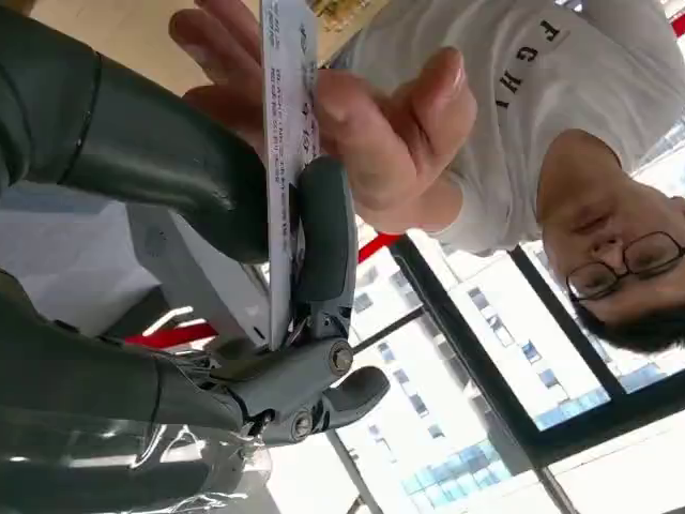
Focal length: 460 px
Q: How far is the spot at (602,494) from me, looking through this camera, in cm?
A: 297.8
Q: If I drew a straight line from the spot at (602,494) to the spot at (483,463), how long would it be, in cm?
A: 72.3
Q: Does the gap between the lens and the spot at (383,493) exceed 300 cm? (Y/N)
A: Y
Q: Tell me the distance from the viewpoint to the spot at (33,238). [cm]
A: 183.3
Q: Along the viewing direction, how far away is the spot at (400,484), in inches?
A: 141.5
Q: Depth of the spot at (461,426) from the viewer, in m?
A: 3.429
